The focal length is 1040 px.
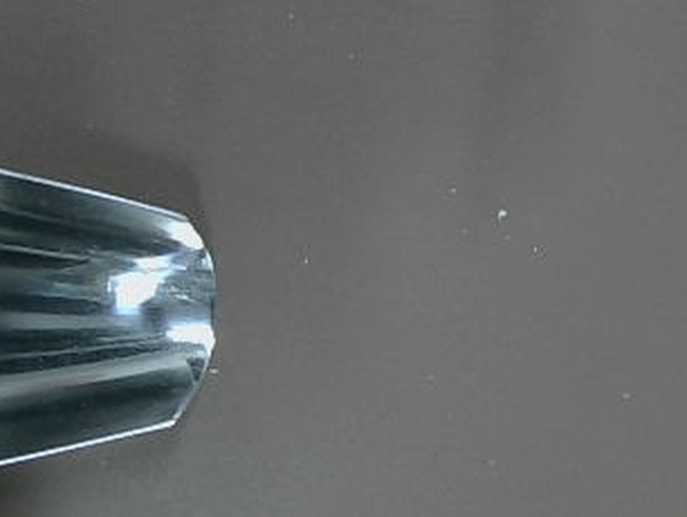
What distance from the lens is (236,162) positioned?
1.156ft

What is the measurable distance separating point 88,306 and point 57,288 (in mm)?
12

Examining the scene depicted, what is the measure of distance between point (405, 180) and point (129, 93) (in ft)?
0.322

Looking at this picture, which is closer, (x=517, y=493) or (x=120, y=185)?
(x=120, y=185)

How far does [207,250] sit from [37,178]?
2.40 inches

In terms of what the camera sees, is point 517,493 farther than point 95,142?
Yes

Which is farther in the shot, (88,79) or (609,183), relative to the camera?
(609,183)

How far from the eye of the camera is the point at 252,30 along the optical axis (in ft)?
1.150

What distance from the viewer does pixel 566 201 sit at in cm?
36.8

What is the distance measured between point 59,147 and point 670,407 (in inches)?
9.20

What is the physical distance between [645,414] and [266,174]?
0.530 feet

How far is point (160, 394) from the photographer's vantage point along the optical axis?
13.67 inches

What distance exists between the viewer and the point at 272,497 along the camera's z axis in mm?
360

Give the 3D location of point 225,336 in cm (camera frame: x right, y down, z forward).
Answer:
(-4.0, 2.7, 35.5)

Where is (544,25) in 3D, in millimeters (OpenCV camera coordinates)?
(70, -81, 364)

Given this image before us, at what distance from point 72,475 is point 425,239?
14.5cm

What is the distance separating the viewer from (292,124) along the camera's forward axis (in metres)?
0.354

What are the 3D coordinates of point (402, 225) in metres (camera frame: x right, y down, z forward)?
(0.021, -0.011, 0.361)

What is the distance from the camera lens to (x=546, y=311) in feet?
1.212

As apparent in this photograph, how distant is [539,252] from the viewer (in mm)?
368

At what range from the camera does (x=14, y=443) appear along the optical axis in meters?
0.330
